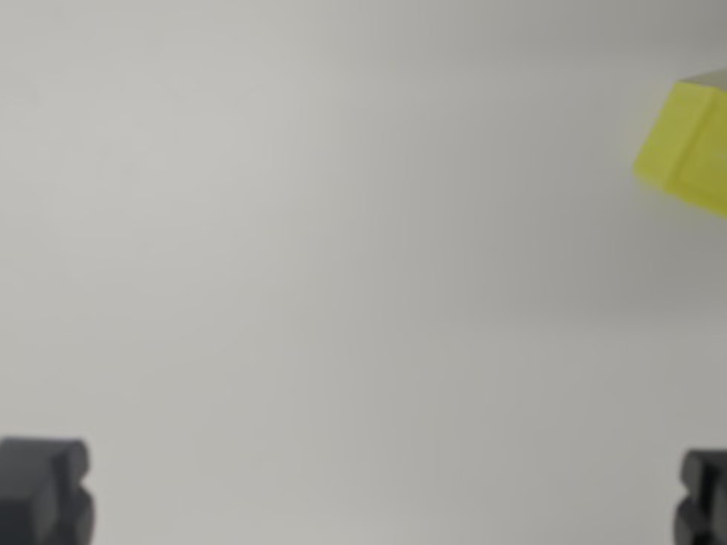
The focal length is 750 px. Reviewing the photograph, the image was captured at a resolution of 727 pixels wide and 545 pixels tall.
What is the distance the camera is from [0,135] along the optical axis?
1.442 ft

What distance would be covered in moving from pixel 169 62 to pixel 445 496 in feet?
1.046

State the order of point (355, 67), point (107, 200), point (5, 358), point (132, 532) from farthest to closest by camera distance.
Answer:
1. point (132, 532)
2. point (5, 358)
3. point (107, 200)
4. point (355, 67)

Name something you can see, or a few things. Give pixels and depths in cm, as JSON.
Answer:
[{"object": "pale table", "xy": [277, 203], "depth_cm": 44.2}, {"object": "yellow cube", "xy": [720, 151], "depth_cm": 36.4}]

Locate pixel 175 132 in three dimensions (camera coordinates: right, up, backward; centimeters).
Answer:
(-10.8, 8.0, -43.3)

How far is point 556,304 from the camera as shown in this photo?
0.450 metres

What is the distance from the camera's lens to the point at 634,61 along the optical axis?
0.404 meters

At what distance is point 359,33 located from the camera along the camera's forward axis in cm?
40.9

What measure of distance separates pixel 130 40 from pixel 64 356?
0.656 ft

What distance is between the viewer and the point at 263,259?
45.3 centimetres

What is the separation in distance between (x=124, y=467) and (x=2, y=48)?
268mm

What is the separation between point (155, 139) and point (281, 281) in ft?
0.359

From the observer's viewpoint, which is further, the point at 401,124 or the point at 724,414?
the point at 724,414

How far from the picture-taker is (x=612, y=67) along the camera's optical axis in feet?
1.331

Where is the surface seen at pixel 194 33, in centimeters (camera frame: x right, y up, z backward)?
(-9.3, 13.2, -41.5)

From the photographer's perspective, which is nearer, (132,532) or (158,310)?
(158,310)

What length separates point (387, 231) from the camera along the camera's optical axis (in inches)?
17.43

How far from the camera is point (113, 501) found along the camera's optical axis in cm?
50.9
